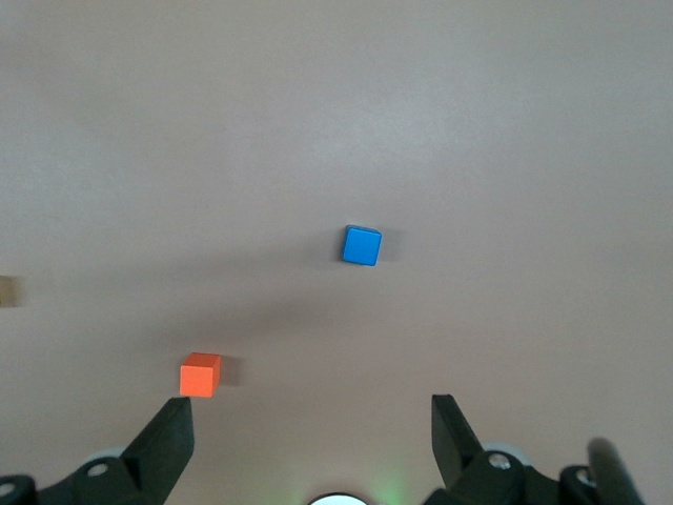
### What distance lies between the blue block located at (363,241) and the tips of the gripper? Use cm. Number only.
44.1

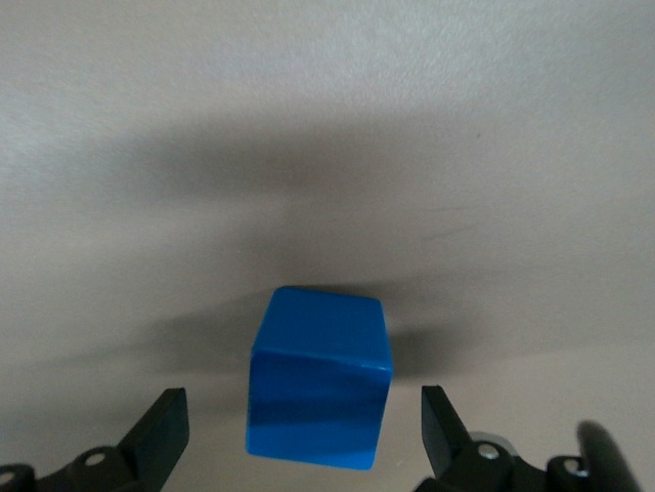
### What distance lies between the blue block located at (321,368) and the tips of the gripper? Use cm. Number only.
3.0

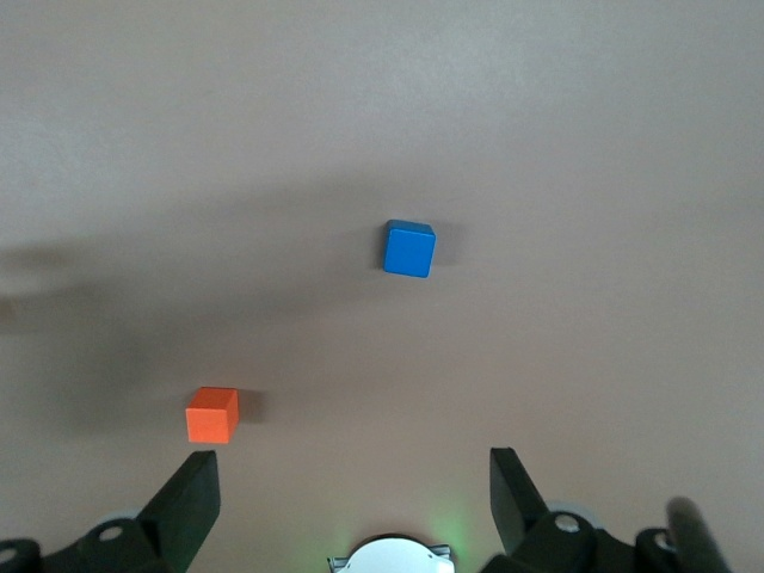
### What distance lies between the blue block located at (410,251) and the tips of the gripper? Use cm. Number only.
35.1

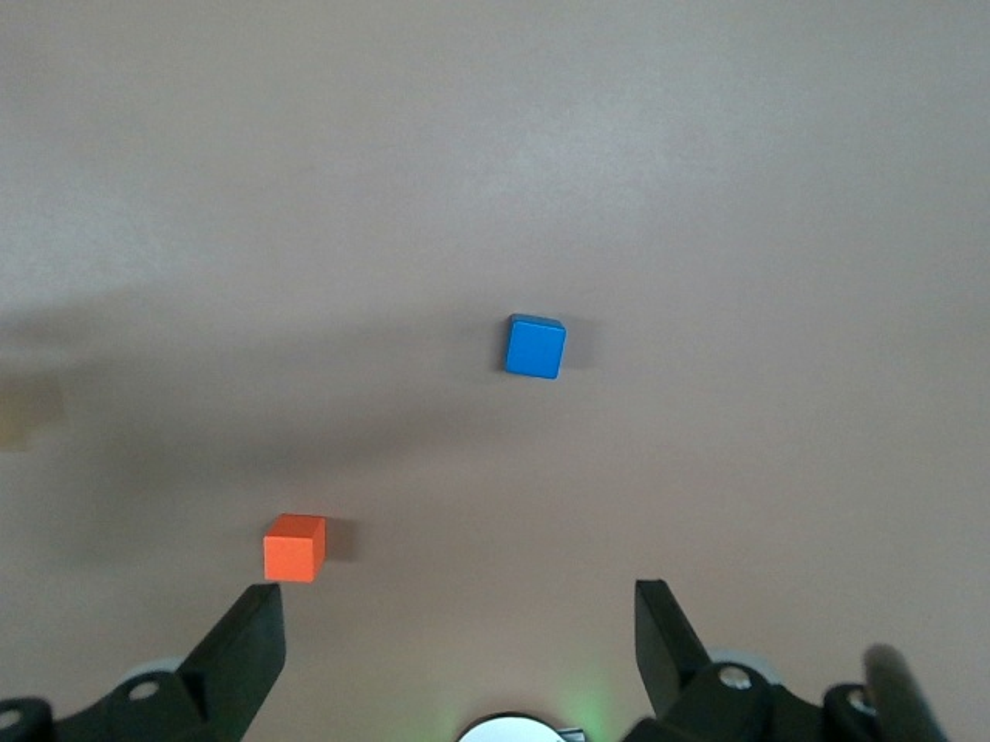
### What distance lies between the blue block located at (534,354) and the tips of the gripper? Use cm. Number only.
40.4

